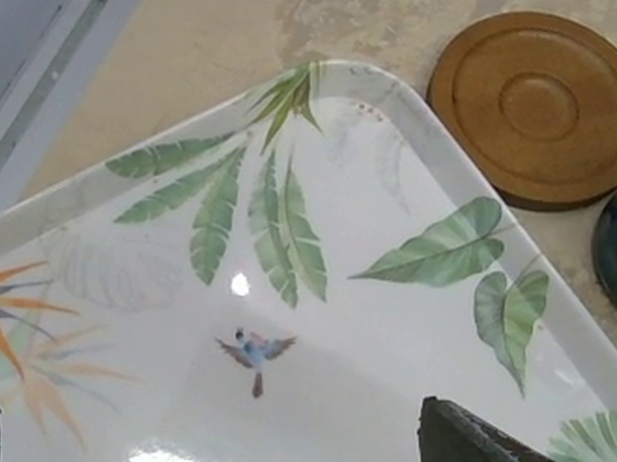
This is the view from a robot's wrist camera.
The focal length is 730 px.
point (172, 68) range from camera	37.5 centimeters
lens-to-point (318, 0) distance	40.0 centimeters
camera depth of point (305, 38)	39.0 centimeters
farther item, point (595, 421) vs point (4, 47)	point (4, 47)
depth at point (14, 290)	31.3 centimeters
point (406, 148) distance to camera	36.2 centimeters
